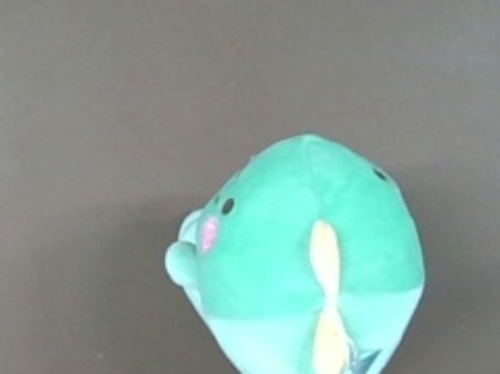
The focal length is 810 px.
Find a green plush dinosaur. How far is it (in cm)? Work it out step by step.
Pixel: (298, 266)
Endpoints: (231, 360), (382, 171)
Size in the image = sqrt((382 - 231)^2 + (360 - 171)^2) = 242 px
True size: about 11.0 cm
Distance from the camera = focal length * true size / size in the image = 810 * 11.0 / 242 = 36.8 cm
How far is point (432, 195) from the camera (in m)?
0.51
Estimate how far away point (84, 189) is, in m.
0.52
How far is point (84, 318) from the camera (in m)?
0.53
